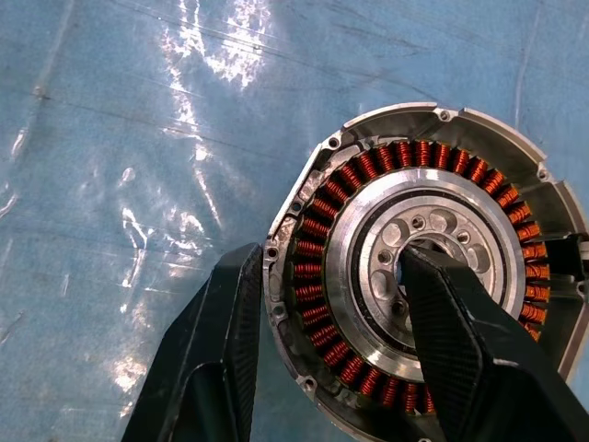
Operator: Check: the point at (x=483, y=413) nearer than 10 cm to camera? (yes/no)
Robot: Yes
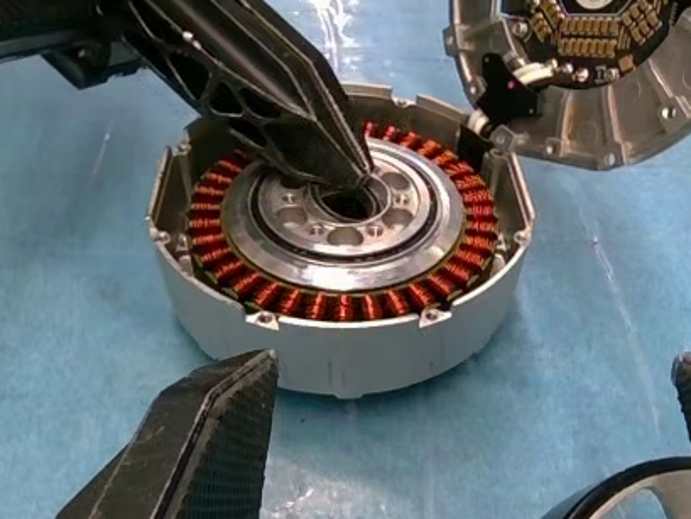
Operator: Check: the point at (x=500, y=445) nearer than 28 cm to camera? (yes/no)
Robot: Yes
